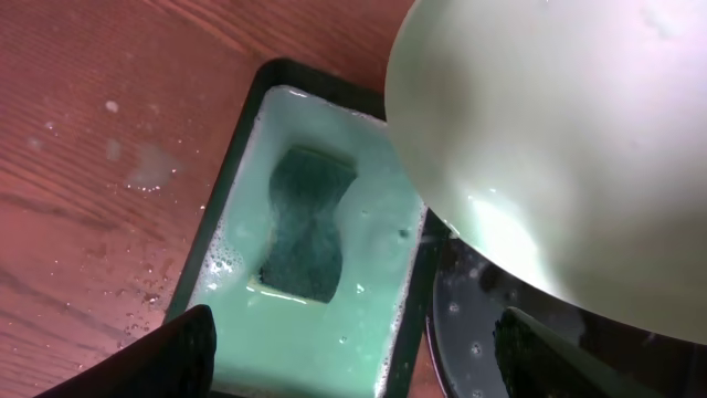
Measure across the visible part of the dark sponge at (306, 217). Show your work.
Physical size ≈ 12.3 cm
Endpoints: (294, 295), (317, 151)
Size in the image = √((317 − 294)² + (295 − 151)²) = 146 px
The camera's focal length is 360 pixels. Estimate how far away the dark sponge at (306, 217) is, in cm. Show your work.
Depth = focal length × physical size / size in the image = 360 × 12.3 / 146 = 30.3 cm
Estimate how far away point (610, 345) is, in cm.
36.3
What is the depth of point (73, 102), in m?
0.281
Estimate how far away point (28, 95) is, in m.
0.274
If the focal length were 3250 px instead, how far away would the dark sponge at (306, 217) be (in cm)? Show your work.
Depth = focal length × physical size / size in the image = 3250 × 12.3 / 146 = 273.8 cm
